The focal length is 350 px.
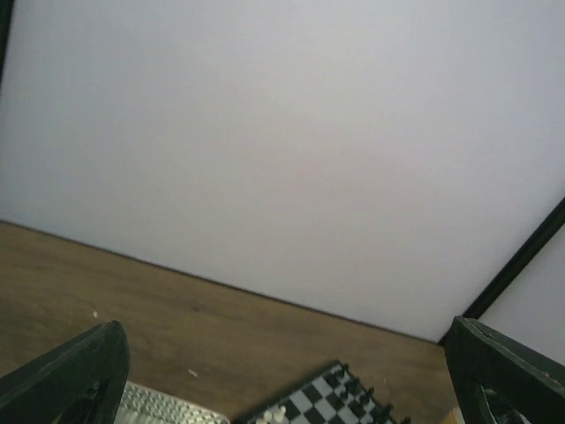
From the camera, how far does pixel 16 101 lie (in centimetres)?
57.0

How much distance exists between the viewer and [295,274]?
835 millimetres

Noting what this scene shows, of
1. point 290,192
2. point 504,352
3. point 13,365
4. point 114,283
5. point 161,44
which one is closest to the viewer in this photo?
point 504,352

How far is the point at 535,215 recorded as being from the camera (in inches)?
34.72

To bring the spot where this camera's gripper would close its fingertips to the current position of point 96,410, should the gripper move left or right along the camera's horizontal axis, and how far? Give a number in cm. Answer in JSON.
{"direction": "left", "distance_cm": 4.5}

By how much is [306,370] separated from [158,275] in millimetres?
350

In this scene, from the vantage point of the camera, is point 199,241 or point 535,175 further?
point 535,175

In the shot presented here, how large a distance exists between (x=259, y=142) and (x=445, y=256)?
57.2 centimetres

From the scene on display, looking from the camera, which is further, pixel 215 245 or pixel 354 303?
pixel 354 303

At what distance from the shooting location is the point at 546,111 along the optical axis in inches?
29.38

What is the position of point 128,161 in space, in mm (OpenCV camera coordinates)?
(-295, -101, 645)

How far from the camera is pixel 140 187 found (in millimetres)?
672

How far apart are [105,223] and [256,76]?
0.41 meters

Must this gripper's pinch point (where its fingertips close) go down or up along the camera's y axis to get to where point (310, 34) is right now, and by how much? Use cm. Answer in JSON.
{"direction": "up", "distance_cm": 34.7}

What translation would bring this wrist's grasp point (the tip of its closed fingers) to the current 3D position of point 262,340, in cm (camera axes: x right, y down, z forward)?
(-4.7, 21.2, 58.3)

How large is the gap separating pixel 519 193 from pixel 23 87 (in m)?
1.05

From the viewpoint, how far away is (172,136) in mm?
637

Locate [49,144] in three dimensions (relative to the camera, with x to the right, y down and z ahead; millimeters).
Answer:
(-420, -126, 609)

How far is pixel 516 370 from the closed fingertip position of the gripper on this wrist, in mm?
53

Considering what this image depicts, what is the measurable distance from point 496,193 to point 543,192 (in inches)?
5.26

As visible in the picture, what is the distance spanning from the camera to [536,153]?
0.79 meters

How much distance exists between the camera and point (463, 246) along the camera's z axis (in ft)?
2.92

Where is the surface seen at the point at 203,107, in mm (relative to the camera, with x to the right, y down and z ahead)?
(-149, -194, 623)

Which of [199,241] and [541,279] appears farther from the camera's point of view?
[541,279]

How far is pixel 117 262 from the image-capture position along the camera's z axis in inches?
26.66

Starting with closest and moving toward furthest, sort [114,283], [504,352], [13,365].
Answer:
[504,352] < [13,365] < [114,283]

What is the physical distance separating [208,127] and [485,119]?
578 millimetres
